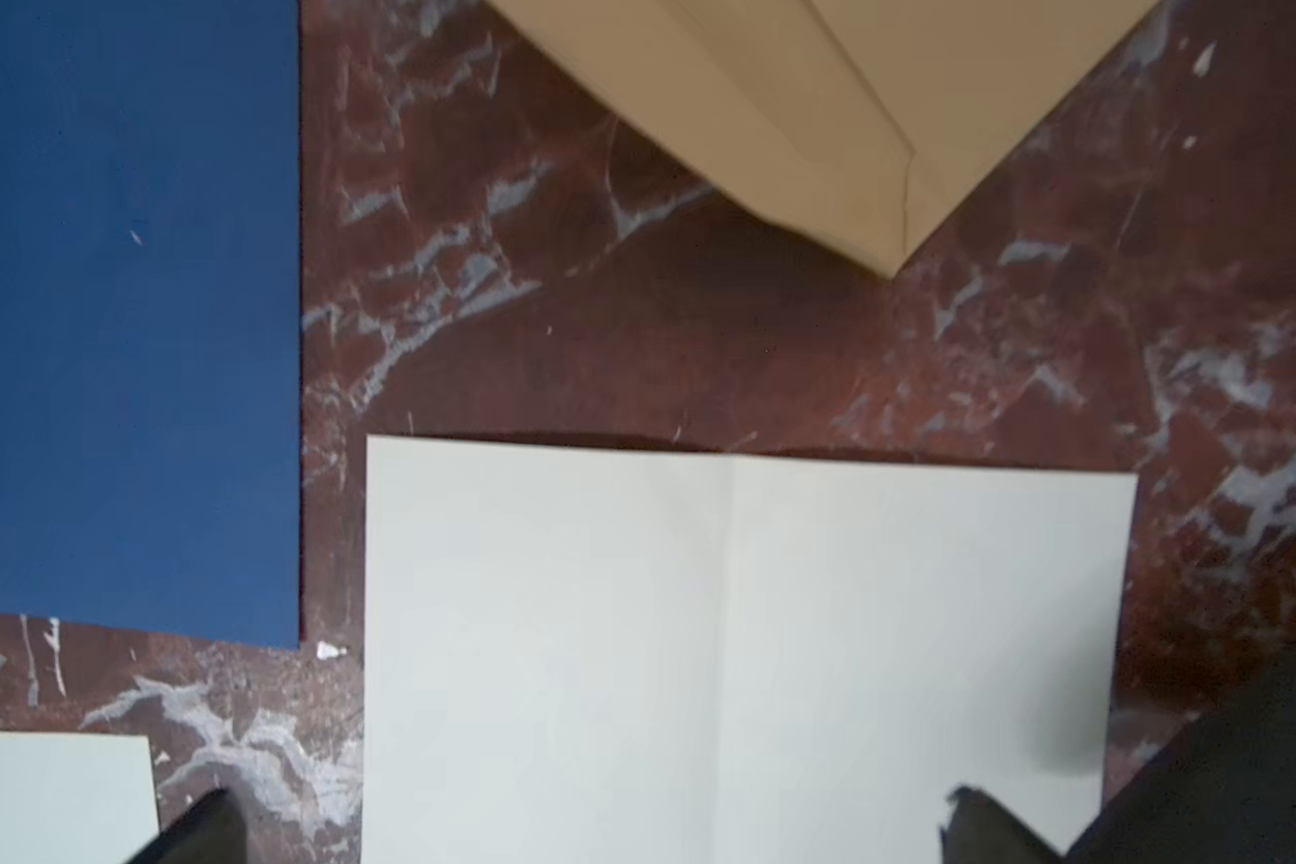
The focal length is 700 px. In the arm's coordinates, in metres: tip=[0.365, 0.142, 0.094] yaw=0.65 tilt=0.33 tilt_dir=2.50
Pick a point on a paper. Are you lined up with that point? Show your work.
Paper: at (699, 668)
Going straight down, the gripper lands at: (625, 586)
Error right in the picture ~ 0.019 m
Error up in the picture ~ -0.020 m
Picture right, in the arm's axes = (cos(yaw), sin(yaw)) = (cos(0.65), sin(0.65)) = (0.796, 0.605)
Picture up, in the arm's axes = (-sin(yaw), cos(yaw)) = (-0.605, 0.796)
Move = error right * picture right + error up * picture up = 0.019 * (0.796, 0.605) + (-0.020) * (-0.605, 0.796) = (0.027, -0.004) m
Goal = tip + move = (0.365, 0.142) + (0.027, -0.004) = (0.392, 0.138) m
Distance to move = sqrt(0.027**2 + (-0.004)**2) = 0.027 m
Lined up (within 0.02 m)? 0.027 >= 0.02, so no
